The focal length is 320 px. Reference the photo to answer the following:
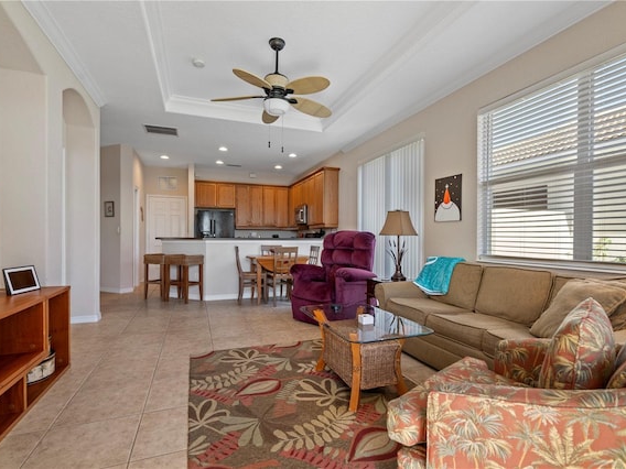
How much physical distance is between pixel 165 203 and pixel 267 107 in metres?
5.72

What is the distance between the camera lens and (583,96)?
2.35 meters

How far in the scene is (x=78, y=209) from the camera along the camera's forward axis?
4.07 metres

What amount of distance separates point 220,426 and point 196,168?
6.90 m

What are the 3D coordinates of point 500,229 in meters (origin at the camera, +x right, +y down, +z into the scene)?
(1.80, -0.05, 3.03)

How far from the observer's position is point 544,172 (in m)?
2.64

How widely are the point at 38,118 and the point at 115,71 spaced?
937 mm

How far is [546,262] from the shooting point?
2627 mm

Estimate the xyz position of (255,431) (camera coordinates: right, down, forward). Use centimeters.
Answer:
(-33, 111, 183)

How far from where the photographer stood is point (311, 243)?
615 cm

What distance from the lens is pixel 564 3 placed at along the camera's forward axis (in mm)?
2248

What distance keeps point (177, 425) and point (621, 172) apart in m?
3.30

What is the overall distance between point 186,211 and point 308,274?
4836 millimetres

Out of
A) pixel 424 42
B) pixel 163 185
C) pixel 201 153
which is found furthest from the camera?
pixel 163 185

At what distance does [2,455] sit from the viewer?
165 cm

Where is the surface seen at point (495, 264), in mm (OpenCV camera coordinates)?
(1709, 284, 2971)

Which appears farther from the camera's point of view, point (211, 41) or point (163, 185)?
point (163, 185)

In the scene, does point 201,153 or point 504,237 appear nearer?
point 504,237

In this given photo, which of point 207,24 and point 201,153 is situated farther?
point 201,153

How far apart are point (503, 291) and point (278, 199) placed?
6462 millimetres

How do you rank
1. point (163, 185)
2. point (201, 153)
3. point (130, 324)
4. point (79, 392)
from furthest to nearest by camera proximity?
point (163, 185), point (201, 153), point (130, 324), point (79, 392)

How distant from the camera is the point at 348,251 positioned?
175 inches

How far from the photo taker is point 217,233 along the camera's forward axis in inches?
312
